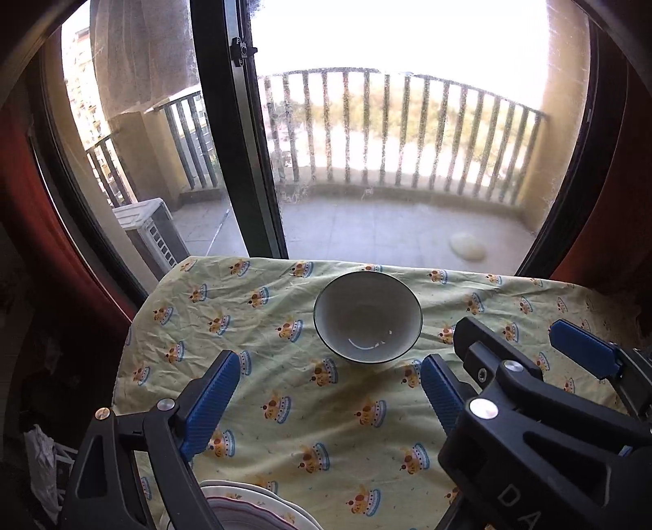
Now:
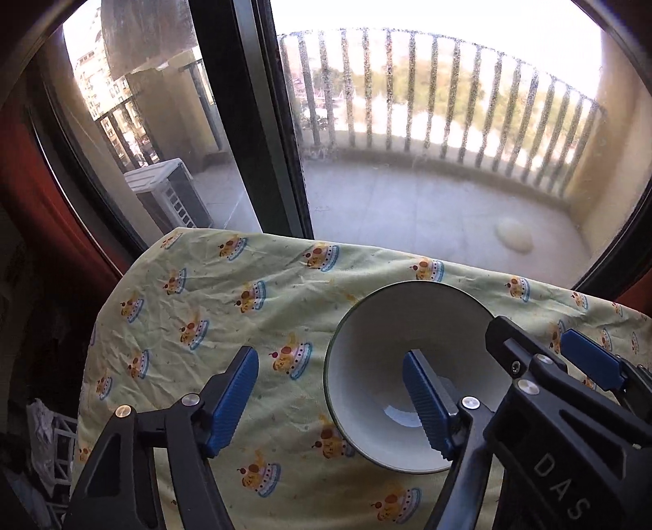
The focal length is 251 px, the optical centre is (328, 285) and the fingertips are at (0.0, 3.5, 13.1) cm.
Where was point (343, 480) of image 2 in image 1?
[333, 399]
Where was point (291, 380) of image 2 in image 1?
[291, 343]
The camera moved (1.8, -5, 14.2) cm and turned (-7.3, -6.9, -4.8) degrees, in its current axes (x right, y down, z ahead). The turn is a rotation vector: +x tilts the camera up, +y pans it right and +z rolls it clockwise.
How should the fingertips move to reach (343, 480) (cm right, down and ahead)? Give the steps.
Match in image 1: (333, 399)
Lens distortion: too large to triangulate
Depth by eye ≈ 15.4 cm
Right of the camera ≈ 1.2 cm
Down from the camera ≈ 15.5 cm
Offset = (right, down, depth) - fingertips = (1.2, 15.5, 15.4) - (0.0, 3.5, 13.1) = (1.2, 12.0, 2.3) cm
Between the fingers? no
